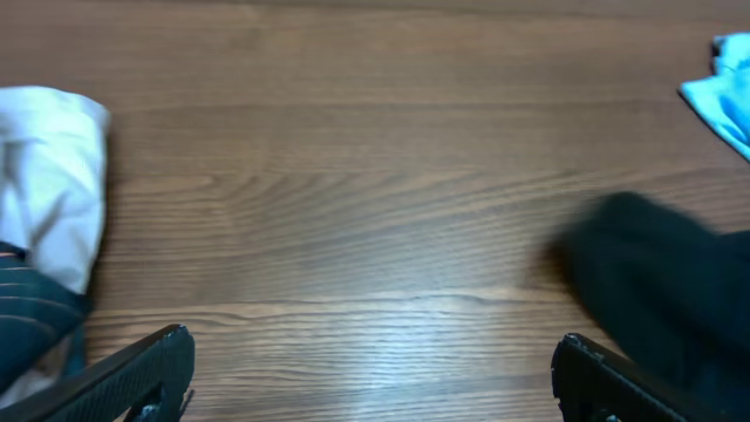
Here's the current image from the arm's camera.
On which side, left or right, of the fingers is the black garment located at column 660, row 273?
Right.
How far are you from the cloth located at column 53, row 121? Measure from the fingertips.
34.3 cm.
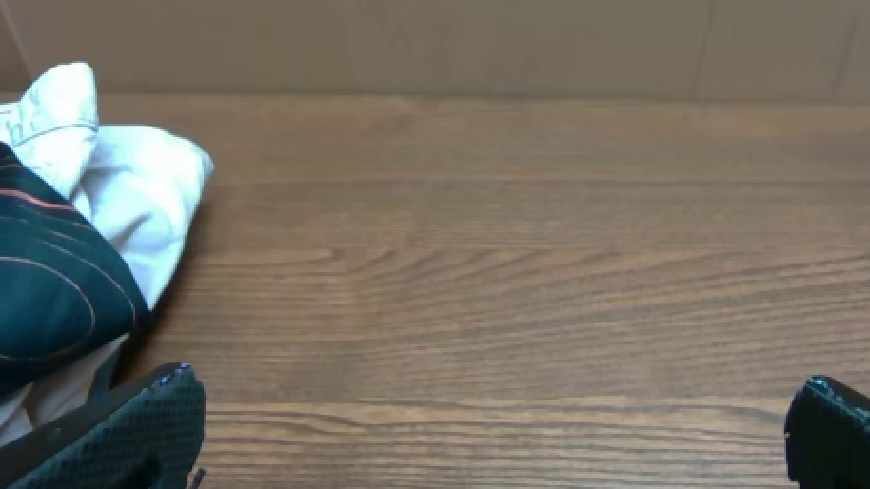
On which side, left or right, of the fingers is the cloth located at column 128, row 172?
Left.
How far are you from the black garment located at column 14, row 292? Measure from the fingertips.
19.9 cm.
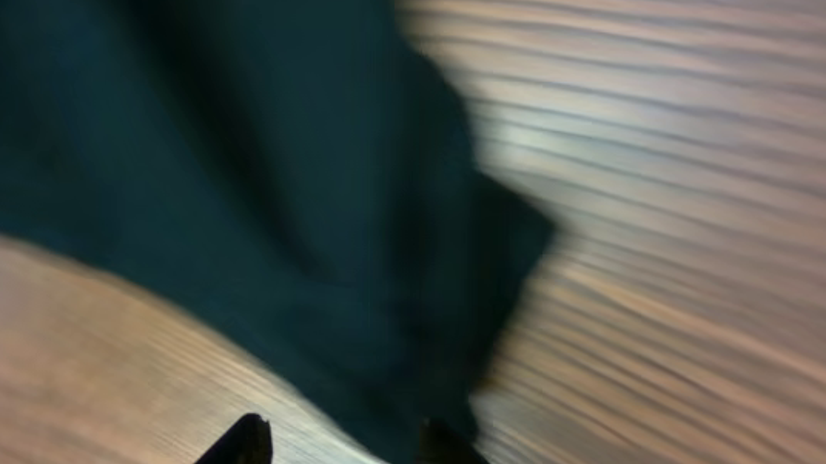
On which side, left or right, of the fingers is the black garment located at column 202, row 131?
Left.
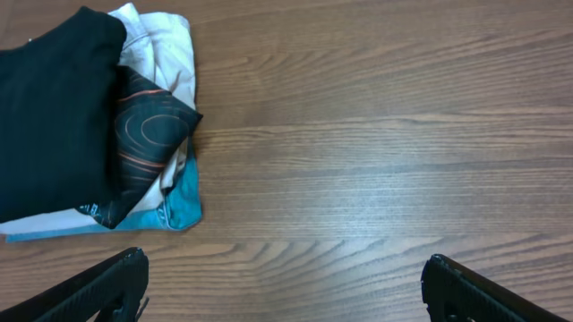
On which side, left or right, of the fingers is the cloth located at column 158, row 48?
Left.
